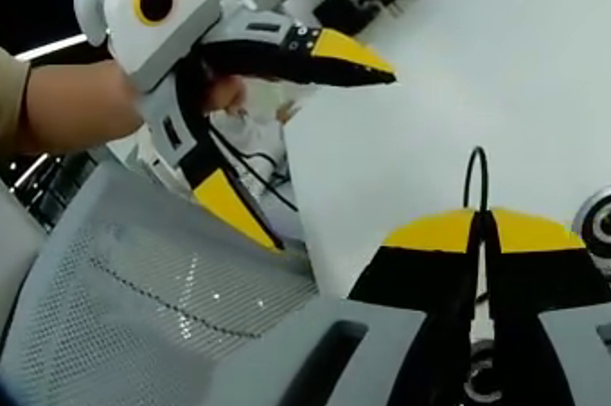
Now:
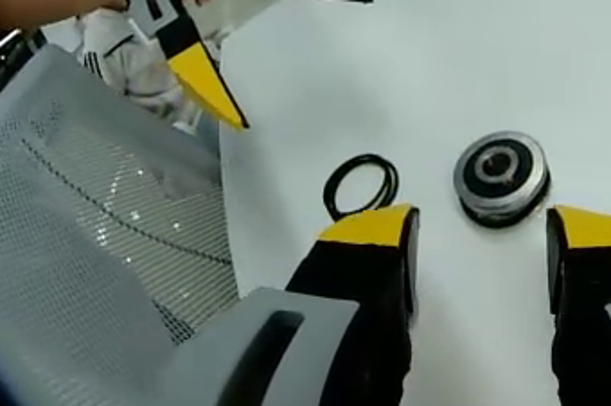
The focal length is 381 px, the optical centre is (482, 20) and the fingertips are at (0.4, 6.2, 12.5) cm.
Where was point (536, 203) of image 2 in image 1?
out of view
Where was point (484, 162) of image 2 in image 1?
[601, 221]
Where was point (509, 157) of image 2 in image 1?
out of view
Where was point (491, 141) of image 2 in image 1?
[604, 196]
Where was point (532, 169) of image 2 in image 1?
out of view
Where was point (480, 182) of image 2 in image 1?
[601, 243]
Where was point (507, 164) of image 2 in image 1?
out of view
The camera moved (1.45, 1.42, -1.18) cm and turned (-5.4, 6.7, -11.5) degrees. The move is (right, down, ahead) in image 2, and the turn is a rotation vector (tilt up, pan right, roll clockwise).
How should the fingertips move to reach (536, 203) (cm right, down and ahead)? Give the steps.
Same point in image 1: out of view, so can't triangulate
Estimated depth ≈ 14.9 cm
Right of the camera ≈ 2.4 cm
Down from the camera ≈ 7.9 cm
From the fingertips = (right, down, depth) - fingertips = (2.4, 7.9, 14.9) - (0.4, 6.2, 12.5) = (2.0, 1.7, 2.4) cm
Between the fingers? no
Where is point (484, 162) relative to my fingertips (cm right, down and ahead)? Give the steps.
Same point in image 1: (601, 221)
Lens distortion: too large to triangulate
Estimated depth ≈ 16.0 cm
Right of the camera ≈ 0.1 cm
Down from the camera ≈ 6.3 cm
From the fingertips = (right, down, depth) - fingertips = (0.1, 6.3, 16.0) - (0.4, 6.2, 12.5) = (-0.3, 0.1, 3.5) cm
Between the fingers? no
